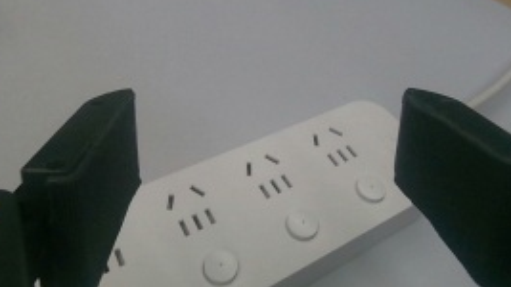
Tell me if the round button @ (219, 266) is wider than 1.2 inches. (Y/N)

N

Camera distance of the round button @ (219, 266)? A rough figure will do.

Approximately 7 inches

